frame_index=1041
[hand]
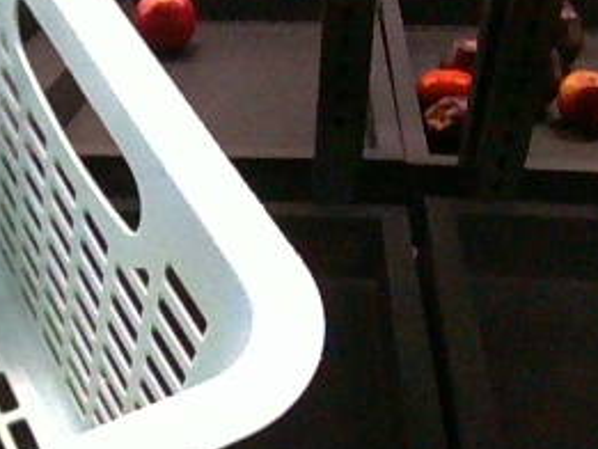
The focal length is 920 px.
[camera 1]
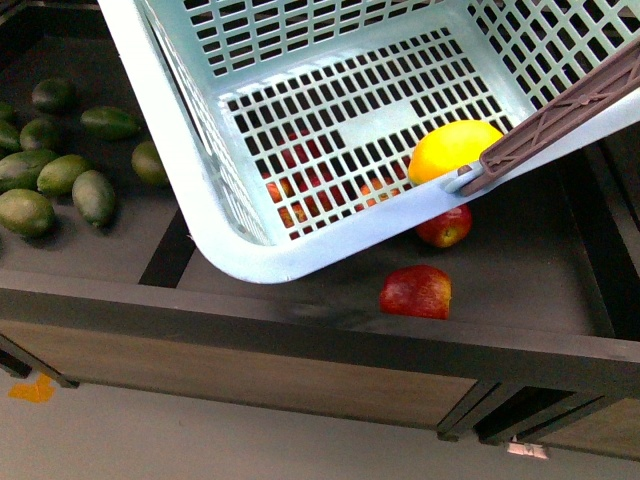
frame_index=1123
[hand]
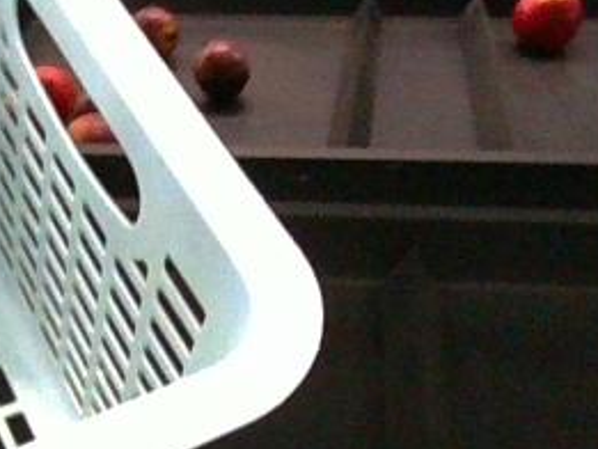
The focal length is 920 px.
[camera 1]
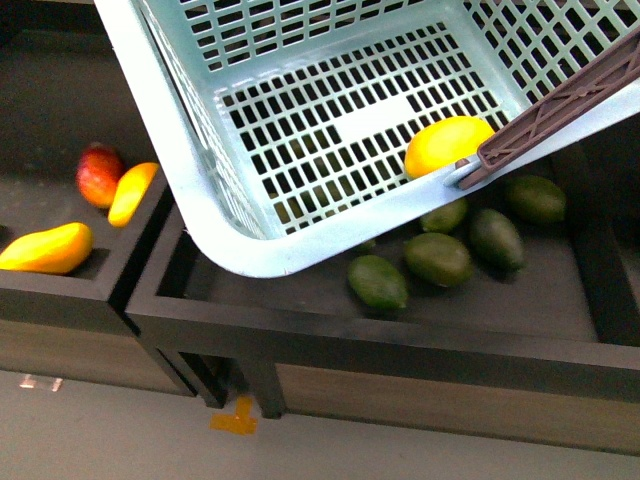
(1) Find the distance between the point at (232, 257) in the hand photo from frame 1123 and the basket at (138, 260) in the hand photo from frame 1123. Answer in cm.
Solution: 6.5
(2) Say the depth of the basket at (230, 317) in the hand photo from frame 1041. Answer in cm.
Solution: 23.7
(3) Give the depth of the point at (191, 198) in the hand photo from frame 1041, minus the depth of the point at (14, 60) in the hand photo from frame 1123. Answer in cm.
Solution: -10.3
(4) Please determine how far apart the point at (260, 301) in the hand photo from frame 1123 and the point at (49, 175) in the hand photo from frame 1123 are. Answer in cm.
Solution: 15.3
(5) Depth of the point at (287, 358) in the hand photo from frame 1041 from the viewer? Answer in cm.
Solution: 21.8
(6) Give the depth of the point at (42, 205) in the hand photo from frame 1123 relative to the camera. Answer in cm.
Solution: 36.4
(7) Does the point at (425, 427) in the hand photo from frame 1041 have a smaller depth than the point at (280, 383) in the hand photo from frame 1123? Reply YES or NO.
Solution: NO
